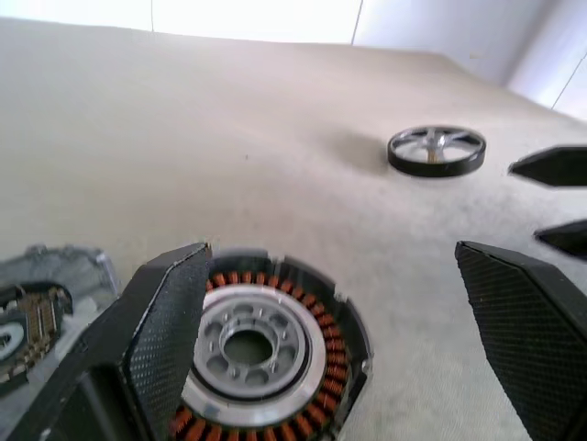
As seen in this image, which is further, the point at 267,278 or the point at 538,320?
the point at 267,278

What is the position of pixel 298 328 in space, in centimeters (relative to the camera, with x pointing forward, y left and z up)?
(14.9, -0.1, -4.4)

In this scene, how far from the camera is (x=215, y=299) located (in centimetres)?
15.7

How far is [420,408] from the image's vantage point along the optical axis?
0.150m

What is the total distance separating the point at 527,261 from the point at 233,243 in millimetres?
164

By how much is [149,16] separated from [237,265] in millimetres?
535

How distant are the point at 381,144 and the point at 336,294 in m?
0.245

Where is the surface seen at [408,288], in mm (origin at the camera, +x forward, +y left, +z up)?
(208, -65, -38)

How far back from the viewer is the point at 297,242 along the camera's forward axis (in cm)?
22.6

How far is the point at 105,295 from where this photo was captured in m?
0.155

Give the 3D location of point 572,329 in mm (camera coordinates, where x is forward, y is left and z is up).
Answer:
(61, -47, -18)

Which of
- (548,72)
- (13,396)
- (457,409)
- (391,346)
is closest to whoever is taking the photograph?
(13,396)

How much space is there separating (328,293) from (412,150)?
21.9 cm

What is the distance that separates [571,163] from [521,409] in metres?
0.217

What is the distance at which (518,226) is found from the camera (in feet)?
0.926

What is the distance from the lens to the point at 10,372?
0.125 meters

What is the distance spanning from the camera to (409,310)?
0.194m

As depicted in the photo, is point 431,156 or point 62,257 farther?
point 431,156

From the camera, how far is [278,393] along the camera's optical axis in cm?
13.1

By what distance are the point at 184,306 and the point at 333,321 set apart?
0.286 feet

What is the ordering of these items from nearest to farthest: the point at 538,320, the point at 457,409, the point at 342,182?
the point at 538,320, the point at 457,409, the point at 342,182

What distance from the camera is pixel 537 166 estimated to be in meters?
0.235

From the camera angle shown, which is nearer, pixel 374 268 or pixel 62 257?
pixel 62 257
